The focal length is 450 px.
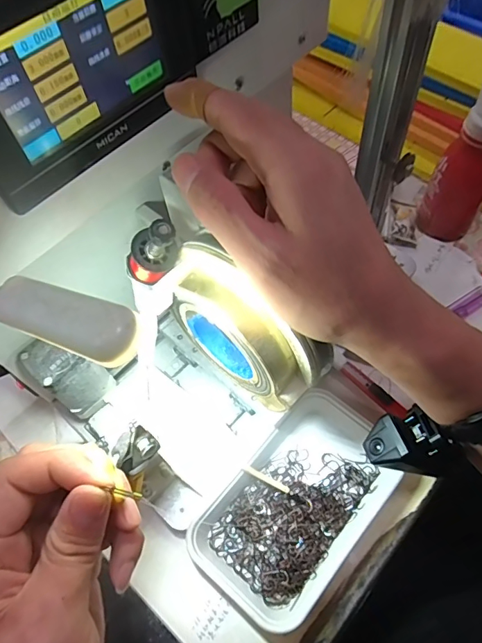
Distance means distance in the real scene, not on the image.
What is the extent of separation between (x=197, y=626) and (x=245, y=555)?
2.44 inches

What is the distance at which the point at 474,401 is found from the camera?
0.825 feet

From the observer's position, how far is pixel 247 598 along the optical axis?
32.5cm

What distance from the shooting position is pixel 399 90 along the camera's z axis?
1.061 ft

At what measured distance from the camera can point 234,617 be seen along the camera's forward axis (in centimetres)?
33.4

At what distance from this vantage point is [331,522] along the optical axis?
14.07 inches

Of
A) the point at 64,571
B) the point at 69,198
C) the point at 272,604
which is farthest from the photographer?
the point at 272,604

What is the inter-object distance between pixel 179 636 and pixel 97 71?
14.87 inches

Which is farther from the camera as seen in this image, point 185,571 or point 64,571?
point 185,571

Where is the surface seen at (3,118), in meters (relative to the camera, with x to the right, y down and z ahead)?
(-0.108, -0.092, 0.213)

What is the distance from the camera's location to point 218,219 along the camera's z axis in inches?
8.43

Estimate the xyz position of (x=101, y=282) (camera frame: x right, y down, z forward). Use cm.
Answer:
(-11.0, -3.0, 36.0)

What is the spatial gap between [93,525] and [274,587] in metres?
0.198

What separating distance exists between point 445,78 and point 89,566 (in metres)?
0.574

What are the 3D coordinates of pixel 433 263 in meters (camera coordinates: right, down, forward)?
(0.208, -0.062, 0.483)

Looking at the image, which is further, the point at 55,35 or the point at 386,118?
the point at 386,118

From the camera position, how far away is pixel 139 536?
23.9 centimetres

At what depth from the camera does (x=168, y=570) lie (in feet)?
1.147

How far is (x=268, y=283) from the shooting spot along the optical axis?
0.682 feet

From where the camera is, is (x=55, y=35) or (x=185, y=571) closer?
(x=55, y=35)

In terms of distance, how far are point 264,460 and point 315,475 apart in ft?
0.150

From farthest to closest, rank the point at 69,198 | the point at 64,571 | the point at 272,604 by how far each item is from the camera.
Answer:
the point at 272,604
the point at 69,198
the point at 64,571

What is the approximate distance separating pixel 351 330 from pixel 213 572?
230 mm
